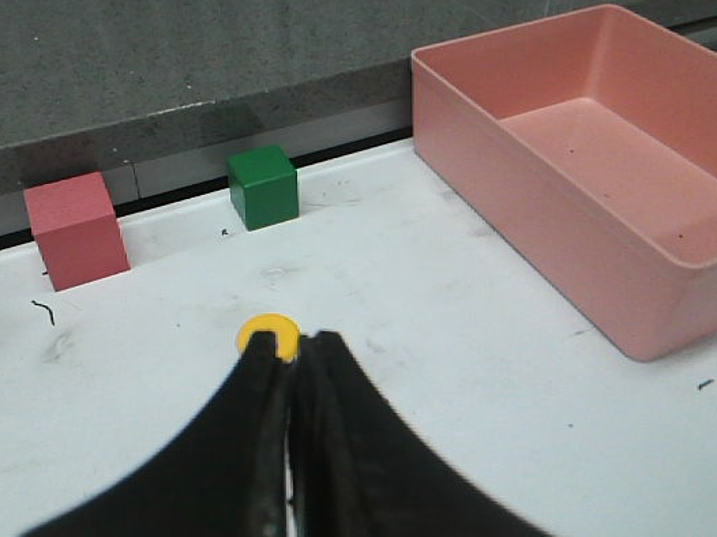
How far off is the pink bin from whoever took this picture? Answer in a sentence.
The photo places the pink bin at a depth of 68.1 centimeters.
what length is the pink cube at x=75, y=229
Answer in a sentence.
The longest side of the pink cube at x=75, y=229 is approximately 8.3 centimeters.
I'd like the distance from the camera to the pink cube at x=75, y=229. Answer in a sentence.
The pink cube at x=75, y=229 has a depth from the camera of 49.6 centimeters.
